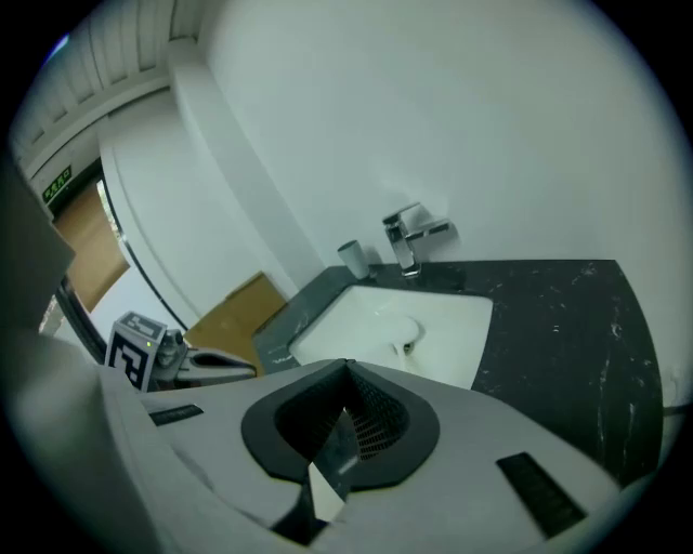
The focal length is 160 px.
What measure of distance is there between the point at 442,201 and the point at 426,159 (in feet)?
0.39

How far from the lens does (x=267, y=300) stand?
1.14 meters

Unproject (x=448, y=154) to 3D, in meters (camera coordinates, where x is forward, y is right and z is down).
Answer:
(0.299, 0.242, -0.291)

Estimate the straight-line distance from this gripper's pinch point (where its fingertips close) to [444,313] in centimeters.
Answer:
33.5

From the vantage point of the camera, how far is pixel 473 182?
0.981 ft

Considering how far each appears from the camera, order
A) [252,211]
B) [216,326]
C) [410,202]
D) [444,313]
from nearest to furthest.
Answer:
[444,313]
[410,202]
[252,211]
[216,326]

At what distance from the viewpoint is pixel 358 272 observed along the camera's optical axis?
61.0 centimetres

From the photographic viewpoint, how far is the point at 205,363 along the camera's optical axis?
0.18m

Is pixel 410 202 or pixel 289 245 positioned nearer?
pixel 410 202

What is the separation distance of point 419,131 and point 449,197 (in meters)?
0.18

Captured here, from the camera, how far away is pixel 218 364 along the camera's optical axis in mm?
189

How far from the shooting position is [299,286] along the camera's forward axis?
2.929 feet

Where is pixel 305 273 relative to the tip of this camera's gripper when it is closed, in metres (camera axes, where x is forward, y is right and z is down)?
(0.809, -0.228, -0.069)

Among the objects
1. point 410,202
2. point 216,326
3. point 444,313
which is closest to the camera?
point 444,313

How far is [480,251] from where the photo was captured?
0.38 meters

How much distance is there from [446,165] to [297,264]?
0.80 meters

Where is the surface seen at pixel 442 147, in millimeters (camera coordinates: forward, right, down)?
(298, 227, -307)

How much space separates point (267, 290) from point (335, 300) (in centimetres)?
76.3

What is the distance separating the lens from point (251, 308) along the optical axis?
1.07 meters

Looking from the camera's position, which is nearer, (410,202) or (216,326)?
(410,202)

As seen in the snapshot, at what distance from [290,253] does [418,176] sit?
0.71 m

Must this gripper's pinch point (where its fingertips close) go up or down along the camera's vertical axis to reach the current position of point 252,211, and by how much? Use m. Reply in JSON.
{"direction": "up", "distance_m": 0.382}

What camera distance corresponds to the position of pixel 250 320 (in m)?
1.06

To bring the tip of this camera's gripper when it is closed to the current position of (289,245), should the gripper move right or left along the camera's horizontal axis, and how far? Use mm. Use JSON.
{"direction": "left", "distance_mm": 306}

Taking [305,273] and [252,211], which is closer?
[252,211]

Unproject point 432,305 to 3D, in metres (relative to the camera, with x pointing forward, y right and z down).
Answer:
(0.382, 0.216, 0.075)

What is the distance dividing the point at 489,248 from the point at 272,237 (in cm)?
90.3
